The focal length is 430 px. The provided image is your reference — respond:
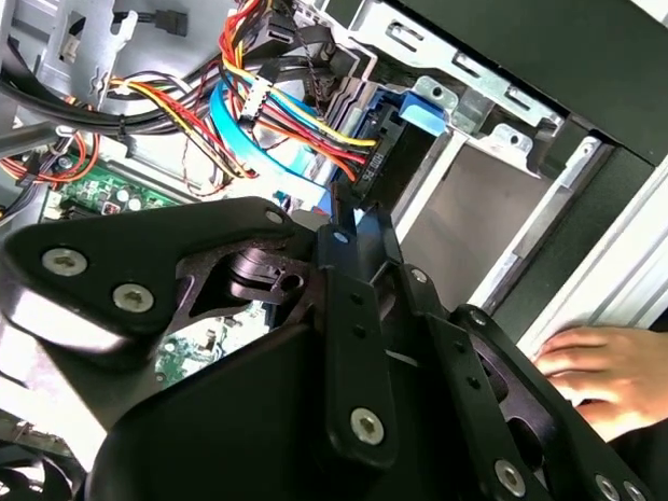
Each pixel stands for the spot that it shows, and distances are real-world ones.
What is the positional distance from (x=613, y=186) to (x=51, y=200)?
0.332 meters

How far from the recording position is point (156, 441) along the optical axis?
56 mm

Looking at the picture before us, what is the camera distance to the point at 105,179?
0.296 metres

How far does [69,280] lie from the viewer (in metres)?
0.065

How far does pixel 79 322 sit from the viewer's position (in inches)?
2.45

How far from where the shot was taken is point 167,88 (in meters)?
0.275

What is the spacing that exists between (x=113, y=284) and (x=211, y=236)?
2.6 cm

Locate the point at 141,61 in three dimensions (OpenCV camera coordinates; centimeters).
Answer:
(-12.9, -12.6, 28.1)

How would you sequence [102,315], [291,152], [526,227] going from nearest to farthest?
[102,315] < [526,227] < [291,152]

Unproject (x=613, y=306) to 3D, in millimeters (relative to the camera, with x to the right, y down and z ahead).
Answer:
(257, 52, 391)

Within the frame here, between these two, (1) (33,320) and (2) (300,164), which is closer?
(1) (33,320)

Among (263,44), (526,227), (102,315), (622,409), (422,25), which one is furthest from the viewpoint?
(622,409)

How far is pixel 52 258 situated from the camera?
6.7cm

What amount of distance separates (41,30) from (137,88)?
97mm

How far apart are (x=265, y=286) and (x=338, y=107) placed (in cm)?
14.1

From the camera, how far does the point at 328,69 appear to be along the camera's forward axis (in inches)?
9.74

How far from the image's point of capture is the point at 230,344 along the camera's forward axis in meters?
0.359

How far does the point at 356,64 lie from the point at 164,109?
0.357 feet

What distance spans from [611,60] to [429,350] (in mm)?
120

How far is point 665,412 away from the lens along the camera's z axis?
37.2 cm

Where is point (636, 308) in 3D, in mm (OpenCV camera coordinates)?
(280, 54, 394)

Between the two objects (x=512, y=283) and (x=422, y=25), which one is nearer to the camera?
(x=422, y=25)
